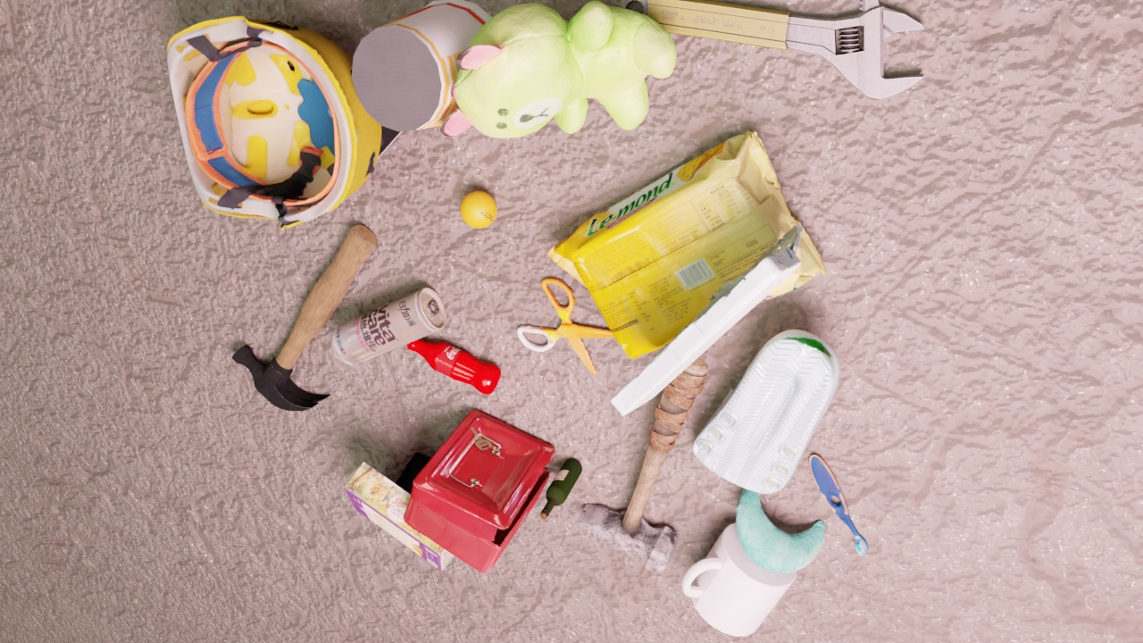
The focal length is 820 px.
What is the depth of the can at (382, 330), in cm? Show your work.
Opposite edges: (334, 353), (442, 304)
Physical size parallel to the image plane ~ 14.3 cm
Apparent size = sqrt((442 - 334)**2 + (353 - 304)**2) = 119 px
Depth = focal length * physical size / apparent size = 820 * 14.3 / 119 = 98.5 cm
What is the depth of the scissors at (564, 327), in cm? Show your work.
Opposite edges: (516, 331), (596, 370)
Physical size parallel to the image plane ~ 10.1 cm
Apparent size = sqrt((596 - 516)**2 + (370 - 331)**2) = 89 px
Depth = focal length * physical size / apparent size = 820 * 10.1 / 89 = 93.1 cm
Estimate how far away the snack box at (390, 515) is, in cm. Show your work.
Opposite edges: (347, 481), (452, 556)
Physical size parallel to the image plane ~ 16.5 cm
Apparent size = sqrt((452 - 347)**2 + (556 - 481)**2) = 129 px
Depth = focal length * physical size / apparent size = 820 * 16.5 / 129 = 104.9 cm
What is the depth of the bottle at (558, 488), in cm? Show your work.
Opposite edges: (578, 460), (542, 518)
Physical size parallel to the image plane ~ 8.1 cm
Apparent size = sqrt((578 - 542)**2 + (518 - 460)**2) = 68 px
Depth = focal length * physical size / apparent size = 820 * 8.1 / 68 = 97.7 cm
